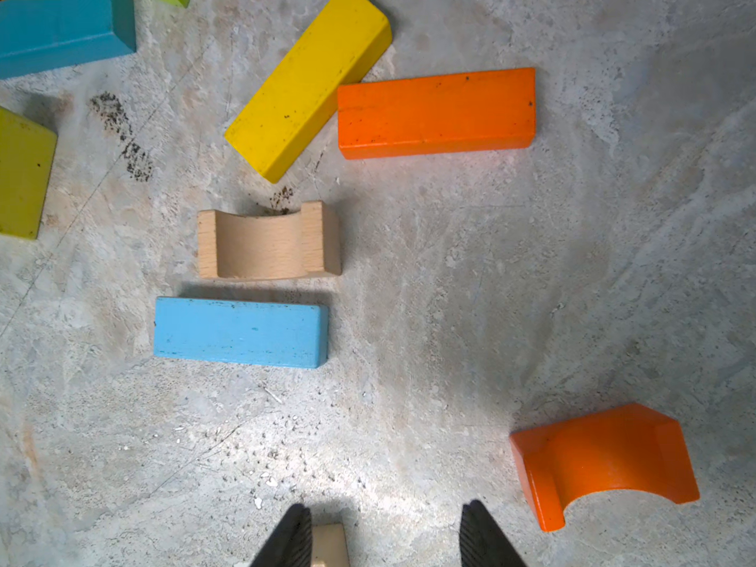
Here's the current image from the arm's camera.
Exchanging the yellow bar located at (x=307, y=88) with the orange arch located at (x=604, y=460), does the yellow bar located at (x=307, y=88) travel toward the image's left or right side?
right
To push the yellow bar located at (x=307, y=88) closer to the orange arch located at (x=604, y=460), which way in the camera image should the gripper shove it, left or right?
right
